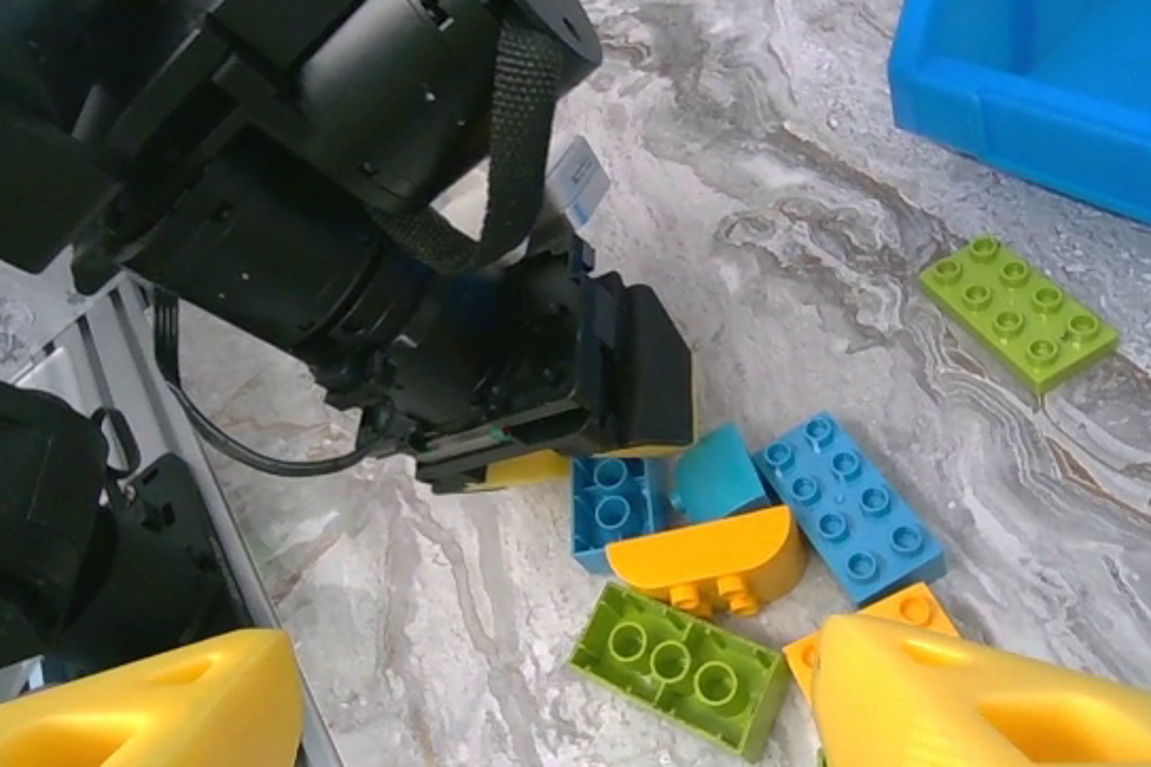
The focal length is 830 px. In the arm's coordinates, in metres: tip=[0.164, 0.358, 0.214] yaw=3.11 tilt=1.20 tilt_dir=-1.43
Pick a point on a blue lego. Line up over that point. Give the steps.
Blue lego: pixel (878, 549)
Where the gripper would land: below the picture
Gap right in the picture ≈ 0.036 m
Gap up in the picture ≈ 0.088 m
Picture right, in the arm's axes = (cos(yaw), sin(yaw)) = (cos(3.11), sin(3.11)) = (-1.000, 0.032)
Picture up, in the arm's axes = (-sin(yaw), cos(yaw)) = (-0.032, -1.000)
Move = gap right * picture right + gap up * picture up = 0.036 * (-1.000, 0.032) + 0.088 * (-0.032, -1.000) = (-0.039, -0.087) m
Goal = tip + move = (0.164, 0.358) + (-0.039, -0.087) = (0.125, 0.271) m
Distance to move = sqrt((-0.039)^2 + (-0.087)^2) = 0.095 m
Lined up before moving (within 0.02 m)? 0.095 >= 0.02, so no
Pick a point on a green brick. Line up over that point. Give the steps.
Green brick: pixel (677, 664)
Where the gripper would land: below the picture
Gap right in the picture ≈ -0.034 m
Gap up in the picture ≈ 0.065 m
Picture right, in the arm's axes = (cos(yaw), sin(yaw)) = (cos(3.11), sin(3.11)) = (-1.000, 0.032)
Picture up, in the arm's axes = (-sin(yaw), cos(yaw)) = (-0.032, -1.000)
Move = gap right * picture right + gap up * picture up = -0.034 * (-1.000, 0.032) + 0.065 * (-0.032, -1.000) = (0.032, -0.066) m
Goal = tip + move = (0.164, 0.358) + (0.032, -0.066) = (0.196, 0.292) m
Distance to move = sqrt(0.032^2 + (-0.066)^2) = 0.073 m
Lined up before moving (within 0.02 m)? 0.073 >= 0.02, so no
